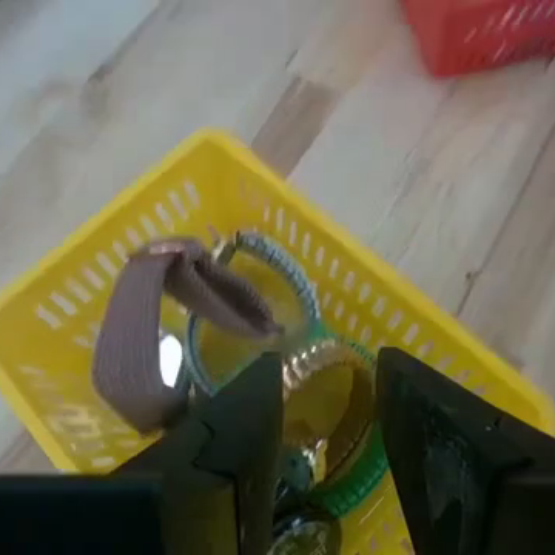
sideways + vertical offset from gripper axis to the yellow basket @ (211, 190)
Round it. Move the gripper 4 centimeters left and 2 centimeters up.
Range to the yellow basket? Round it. I'd estimate 20 centimeters.
